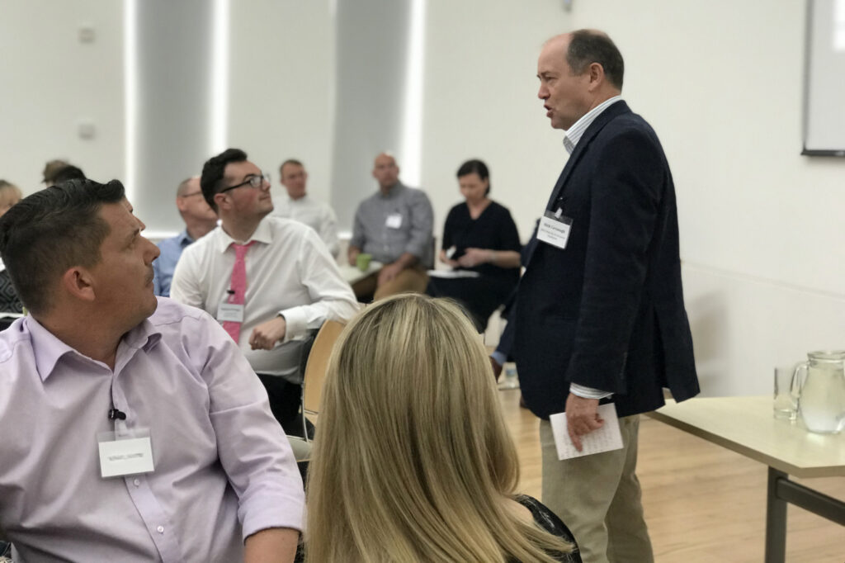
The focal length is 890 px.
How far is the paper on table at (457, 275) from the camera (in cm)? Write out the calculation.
Edge pixels: (429, 274), (479, 275)
Physical size: about 37.7 cm
Size in the image = sqrt((479 - 429)^2 + (275 - 274)^2) = 50 px
Depth = focal length * physical size / size in the image = 890 * 37.7 / 50 = 671.1 cm
